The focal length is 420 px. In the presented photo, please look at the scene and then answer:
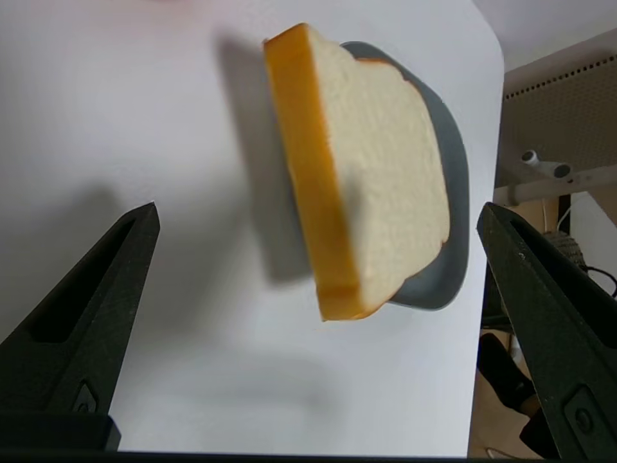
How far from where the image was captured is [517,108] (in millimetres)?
1202

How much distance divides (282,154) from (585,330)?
15.5 cm

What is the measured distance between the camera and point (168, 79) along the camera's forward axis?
0.171m

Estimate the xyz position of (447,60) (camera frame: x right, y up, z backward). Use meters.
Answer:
(0.111, 0.138, -0.344)

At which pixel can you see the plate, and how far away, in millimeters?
[454,192], 275 millimeters

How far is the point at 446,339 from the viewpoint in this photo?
28.3cm

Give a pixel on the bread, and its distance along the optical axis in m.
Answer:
(380, 181), 0.180 m

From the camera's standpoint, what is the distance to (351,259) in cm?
15.5

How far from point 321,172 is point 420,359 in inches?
6.21

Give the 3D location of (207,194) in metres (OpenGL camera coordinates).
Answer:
(-0.043, 0.016, -0.176)

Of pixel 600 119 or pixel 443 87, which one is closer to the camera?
pixel 443 87

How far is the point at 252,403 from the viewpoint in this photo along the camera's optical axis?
0.576 feet

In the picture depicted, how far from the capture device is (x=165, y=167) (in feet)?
0.540

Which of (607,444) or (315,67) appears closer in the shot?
(607,444)

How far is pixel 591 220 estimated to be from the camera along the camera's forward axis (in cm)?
228.3

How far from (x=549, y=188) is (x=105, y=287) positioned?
3.703 ft

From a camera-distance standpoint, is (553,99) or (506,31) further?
(553,99)

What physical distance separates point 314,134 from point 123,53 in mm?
83

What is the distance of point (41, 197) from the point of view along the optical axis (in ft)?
0.435
